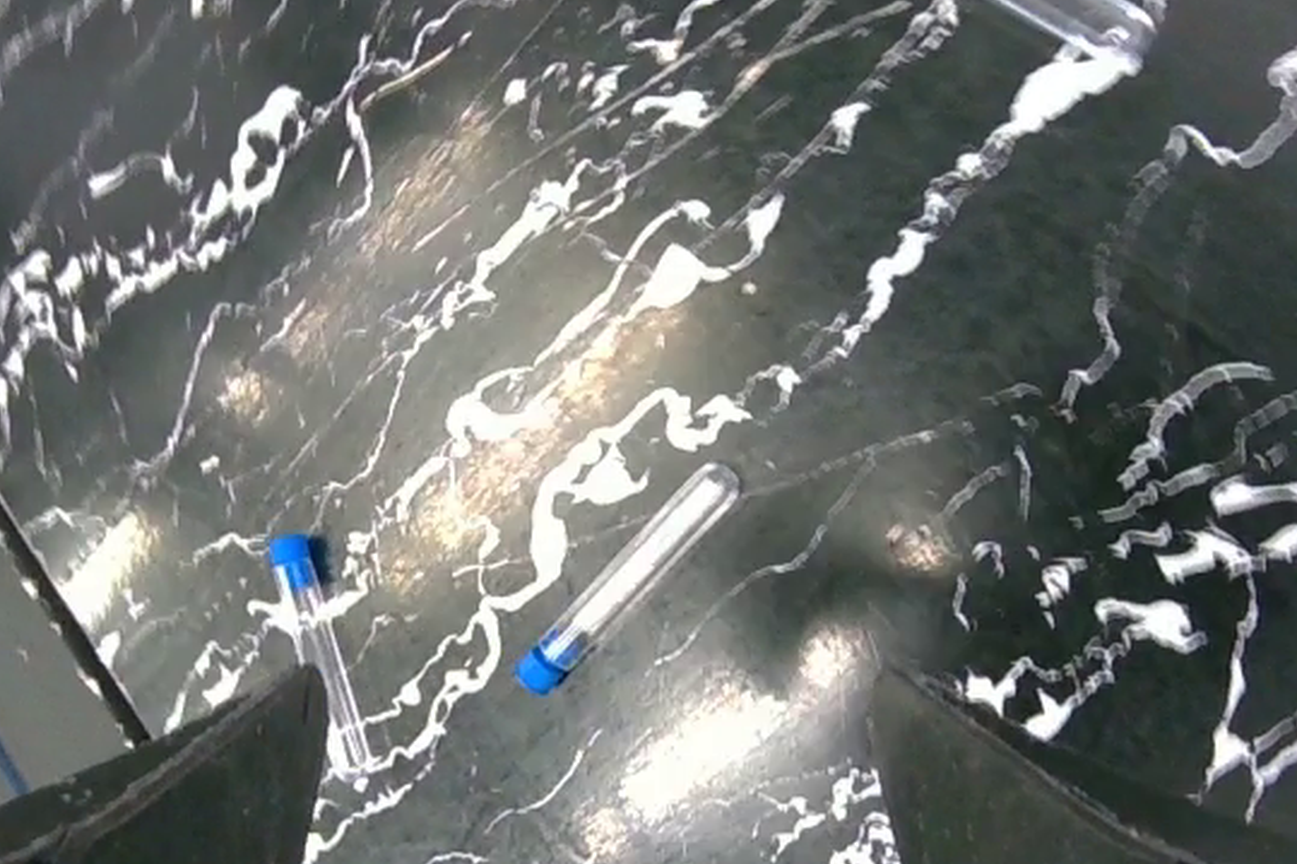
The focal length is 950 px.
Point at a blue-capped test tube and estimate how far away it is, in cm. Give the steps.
Pixel: (294, 566)
Endpoints: (284, 534), (353, 770)
Apparent size = √((353 - 284)² + (770 - 534)²) = 246 px
Physical size ≈ 8.3 cm
Depth = focal length · physical size / apparent size = 950 · 8.3 / 246 = 32.1 cm
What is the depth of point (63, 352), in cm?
36.3
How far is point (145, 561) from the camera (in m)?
0.352
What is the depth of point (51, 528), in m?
0.369
